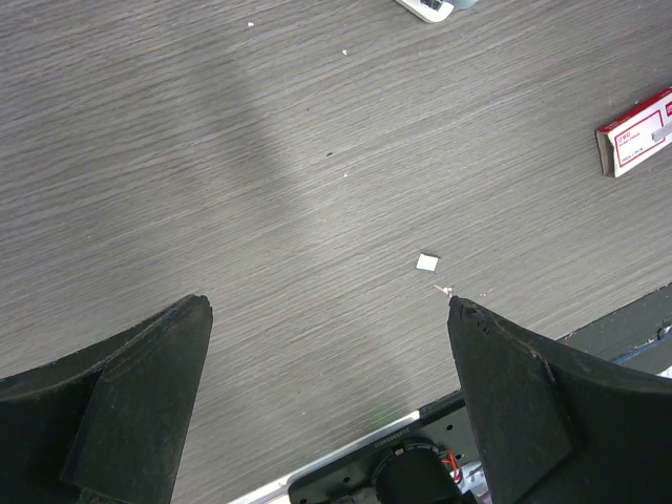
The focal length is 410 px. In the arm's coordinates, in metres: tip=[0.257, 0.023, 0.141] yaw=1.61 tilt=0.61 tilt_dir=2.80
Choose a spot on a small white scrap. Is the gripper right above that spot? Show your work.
Small white scrap: pixel (427, 263)
Spot straight below the gripper: (279, 223)
Offset right in the image ~ 0.110 m
Offset up in the image ~ -0.038 m
Image right, in the arm's axes = (cos(yaw), sin(yaw)) = (cos(1.61), sin(1.61)) = (-0.039, 0.999)
Image up, in the arm's axes = (-sin(yaw), cos(yaw)) = (-0.999, -0.039)
Move = offset right * image right + offset up * image up = 0.110 * (-0.039, 0.999) + (-0.038) * (-0.999, -0.039) = (0.034, 0.111) m
Target = tip + move = (0.257, 0.023) + (0.034, 0.111) = (0.291, 0.134) m
Length of the move = sqrt(0.034**2 + 0.111**2) = 0.116 m
Lined up (within 0.02 m)? 0.116 >= 0.02, so no
